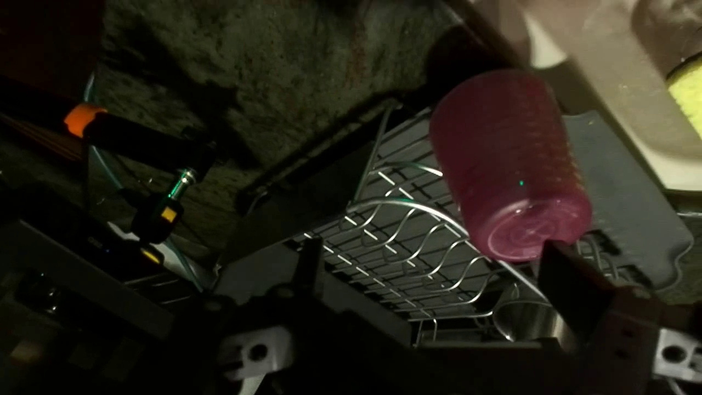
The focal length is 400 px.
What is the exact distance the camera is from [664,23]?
283 mm

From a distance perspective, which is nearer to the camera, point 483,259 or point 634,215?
point 634,215

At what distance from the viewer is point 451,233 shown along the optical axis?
1.384 ft

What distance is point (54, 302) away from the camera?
92.3 centimetres

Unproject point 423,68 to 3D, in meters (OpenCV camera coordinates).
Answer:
(0.054, -0.102, 0.311)

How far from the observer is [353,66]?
0.330 metres

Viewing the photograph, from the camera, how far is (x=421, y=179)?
36.2 centimetres

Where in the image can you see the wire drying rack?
(394, 253)

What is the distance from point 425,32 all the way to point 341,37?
6.6 cm

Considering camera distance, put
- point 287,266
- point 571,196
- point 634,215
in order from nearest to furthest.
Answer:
point 571,196, point 634,215, point 287,266

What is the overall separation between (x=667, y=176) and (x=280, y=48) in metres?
0.357

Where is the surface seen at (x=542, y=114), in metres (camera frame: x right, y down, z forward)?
(0.095, -0.043, 0.203)

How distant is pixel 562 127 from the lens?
20.7 cm

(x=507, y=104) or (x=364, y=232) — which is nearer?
(x=507, y=104)

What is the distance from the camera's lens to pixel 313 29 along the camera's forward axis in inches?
12.32

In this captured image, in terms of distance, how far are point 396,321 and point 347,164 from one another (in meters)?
0.376

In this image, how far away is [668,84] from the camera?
312 mm

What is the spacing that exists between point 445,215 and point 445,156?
0.569ft
